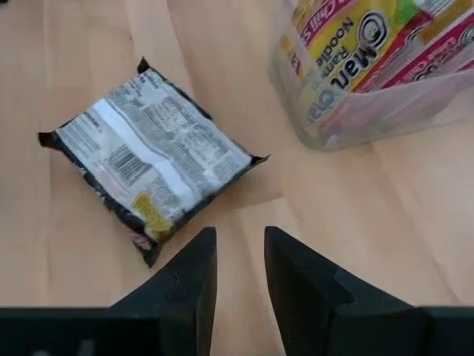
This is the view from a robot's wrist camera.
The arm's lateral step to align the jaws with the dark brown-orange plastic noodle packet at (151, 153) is fifty-six millimetres left.
